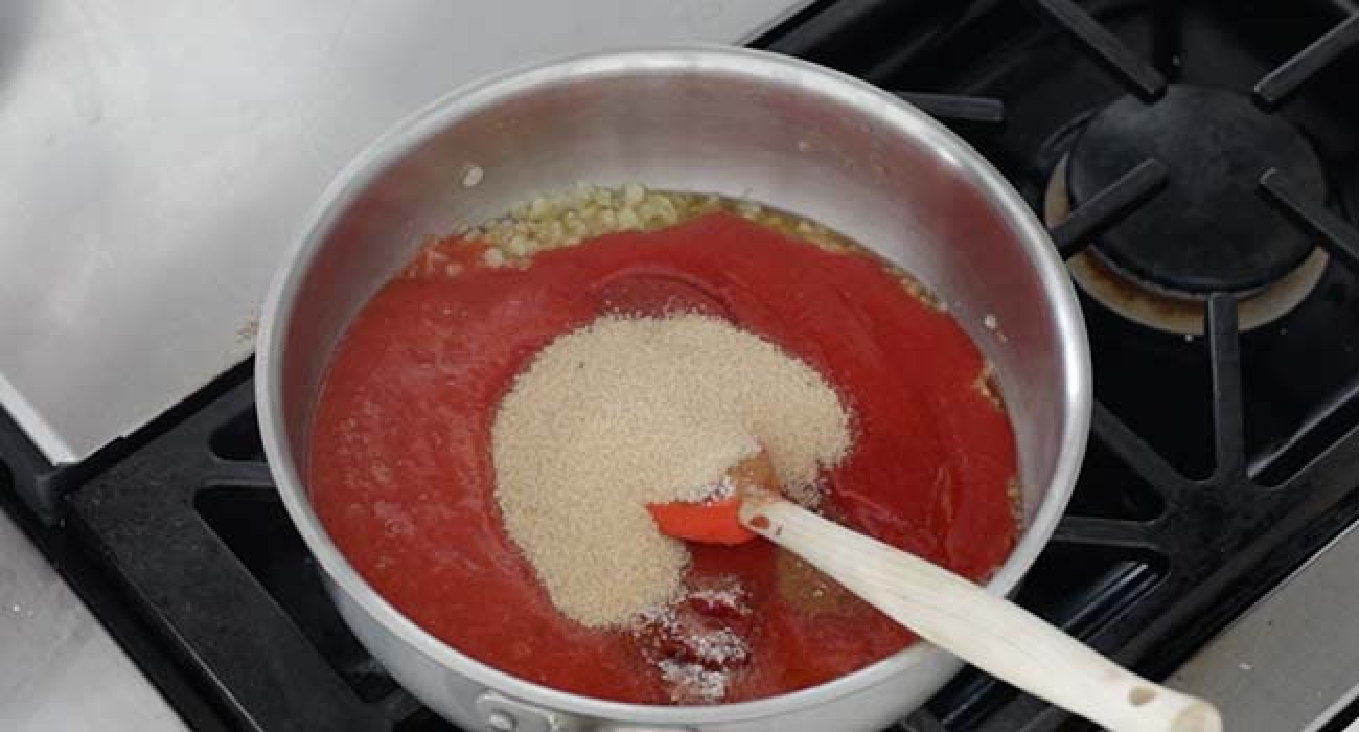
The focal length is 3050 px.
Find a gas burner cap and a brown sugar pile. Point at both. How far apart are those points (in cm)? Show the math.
Gas burner cap: at (1199, 189), depth ≈ 118.6 cm
Brown sugar pile: at (647, 448), depth ≈ 106.3 cm
Offset in the image plane ≈ 23.4 cm
Depth offset = 118.6 - 106.3 = 12.3 cm
Distance = √(offset in the image plane² + depth offset²) = √(23.4² + 12.3²) = 26.4 cm
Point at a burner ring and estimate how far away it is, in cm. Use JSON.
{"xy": [1165, 302], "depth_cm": 116.8}
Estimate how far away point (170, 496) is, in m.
1.091
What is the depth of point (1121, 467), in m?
1.103
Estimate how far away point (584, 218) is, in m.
1.155
